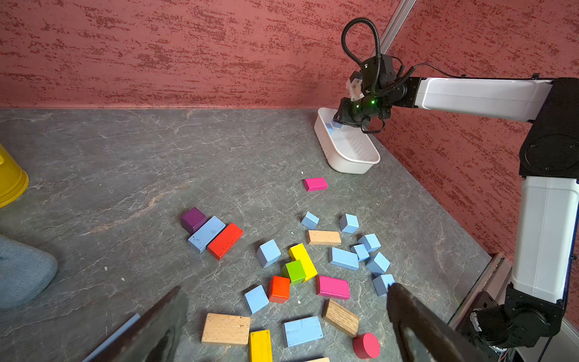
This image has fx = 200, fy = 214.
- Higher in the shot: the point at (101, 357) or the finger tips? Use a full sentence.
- The finger tips are higher in the shot.
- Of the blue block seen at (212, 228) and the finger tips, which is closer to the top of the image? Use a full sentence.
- The blue block seen at (212, 228) is closer to the top edge than the finger tips.
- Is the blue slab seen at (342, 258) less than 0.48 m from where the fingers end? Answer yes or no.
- Yes.
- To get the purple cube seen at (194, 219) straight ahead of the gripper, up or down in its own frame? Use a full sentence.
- In the gripper frame, the vertical direction toward the purple cube seen at (194, 219) is down.
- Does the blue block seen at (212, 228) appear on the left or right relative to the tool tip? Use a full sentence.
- Measured against the claw, the blue block seen at (212, 228) lies left.
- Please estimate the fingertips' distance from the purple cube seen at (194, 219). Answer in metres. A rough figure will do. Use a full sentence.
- The purple cube seen at (194, 219) is located 0.30 m from the end effector's fingertips.
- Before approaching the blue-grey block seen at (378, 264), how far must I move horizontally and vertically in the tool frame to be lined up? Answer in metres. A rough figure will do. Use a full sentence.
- The in-plane displacement from the gripper axis to the blue-grey block seen at (378, 264) amounts to 0.19 m to the right and 0.25 m down.
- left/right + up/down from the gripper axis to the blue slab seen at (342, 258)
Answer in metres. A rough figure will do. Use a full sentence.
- The alignment correction needed for the blue slab seen at (342, 258) in the gripper frame is 0.11 m to the right and 0.23 m down.
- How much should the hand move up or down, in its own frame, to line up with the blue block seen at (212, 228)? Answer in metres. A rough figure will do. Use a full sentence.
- In the gripper frame, the vertical correction needed to align with the blue block seen at (212, 228) is 0.15 m down.
